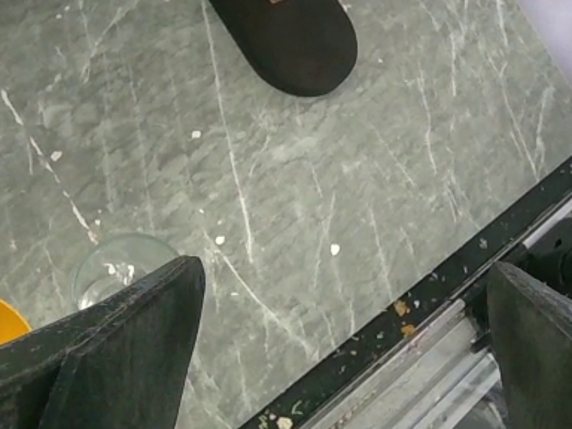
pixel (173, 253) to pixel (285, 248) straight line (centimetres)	9.6
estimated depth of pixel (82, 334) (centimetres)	9.9
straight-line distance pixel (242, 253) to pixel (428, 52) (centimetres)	32.3
